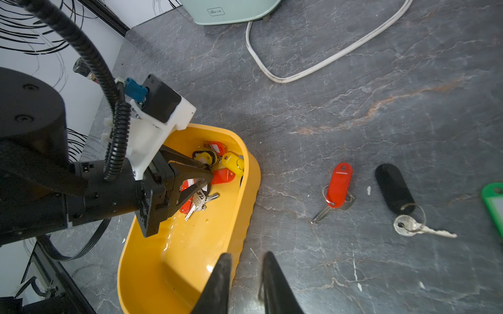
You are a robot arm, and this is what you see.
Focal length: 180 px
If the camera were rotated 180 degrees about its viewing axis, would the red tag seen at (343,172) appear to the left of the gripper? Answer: yes
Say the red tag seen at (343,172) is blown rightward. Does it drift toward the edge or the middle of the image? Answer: the edge
